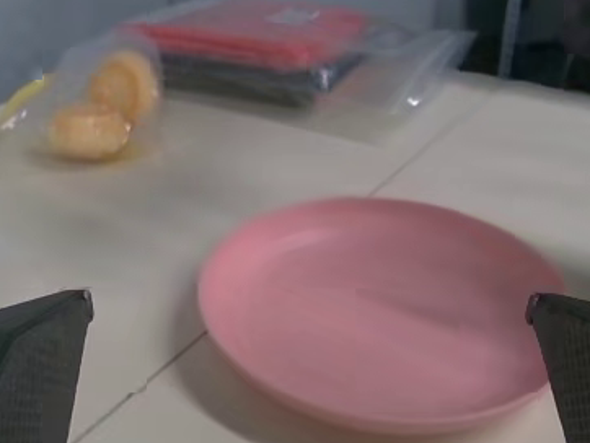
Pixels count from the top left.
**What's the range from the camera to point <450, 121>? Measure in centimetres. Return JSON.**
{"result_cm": 60.3}

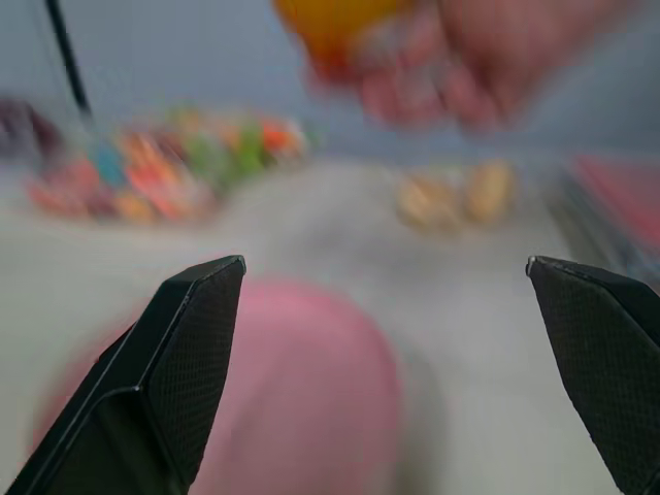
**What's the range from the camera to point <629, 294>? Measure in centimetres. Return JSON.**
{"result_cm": 7.1}

